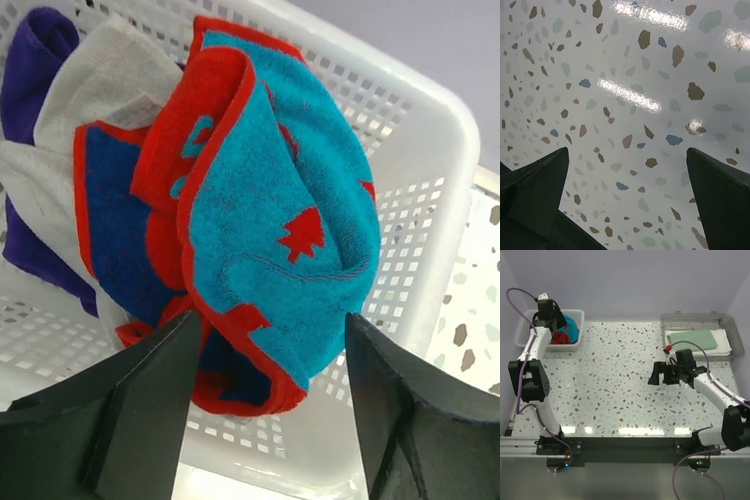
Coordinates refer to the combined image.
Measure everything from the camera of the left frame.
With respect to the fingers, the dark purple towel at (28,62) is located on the left.
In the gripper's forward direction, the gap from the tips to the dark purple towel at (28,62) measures 0.20 metres.
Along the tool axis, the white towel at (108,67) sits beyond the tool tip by 0.17 metres.
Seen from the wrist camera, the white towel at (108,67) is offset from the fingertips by 0.10 metres left.
